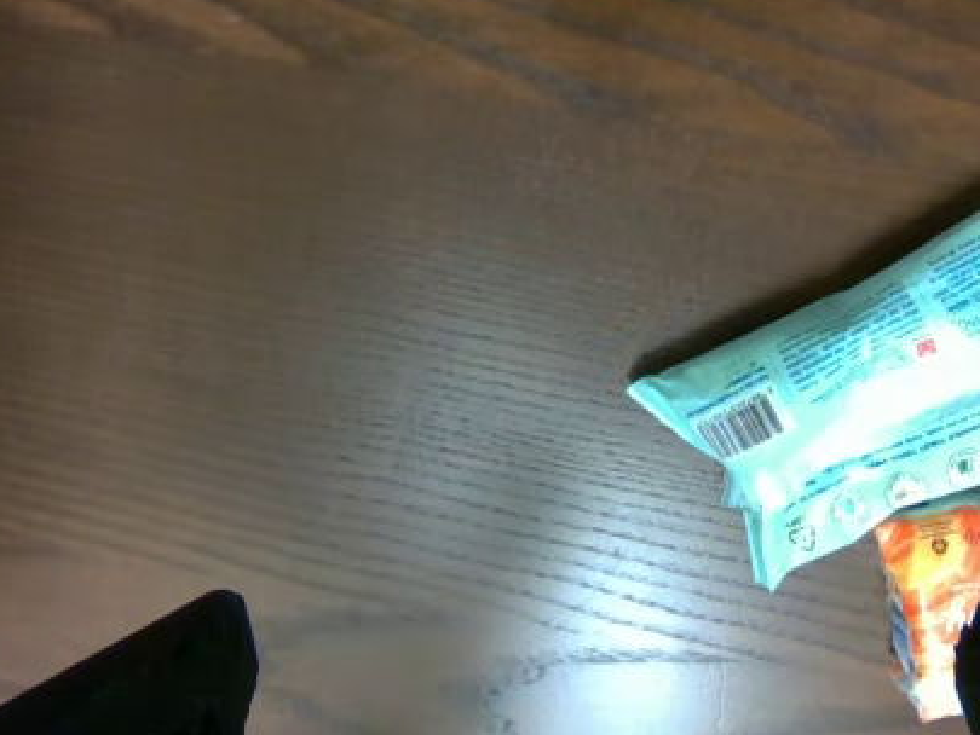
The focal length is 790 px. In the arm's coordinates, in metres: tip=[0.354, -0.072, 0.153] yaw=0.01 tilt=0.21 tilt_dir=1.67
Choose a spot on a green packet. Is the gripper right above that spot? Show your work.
Green packet: pixel (908, 392)
Spot straight below the gripper: (606, 339)
Offset right in the picture ≈ 0.088 m
Offset up in the picture ≈ -0.009 m
Picture right, in the arm's axes = (cos(yaw), sin(yaw)) = (cos(0.01), sin(0.01)) = (1.000, 0.010)
Picture up, in the arm's axes = (-sin(yaw), cos(yaw)) = (-0.010, 1.000)
Move = offset right × picture right + offset up × picture up = 0.088 × (1.000, 0.010) + (-0.009) × (-0.010, 1.000) = (0.088, -0.008) m
Target = tip + move = (0.354, -0.072) + (0.088, -0.008) = (0.442, -0.080) m
Length of the move = √(0.088² + (-0.008)²) = 0.088 m
Lined up (within 0.02 m)? 0.088 ≥ 0.02, so no
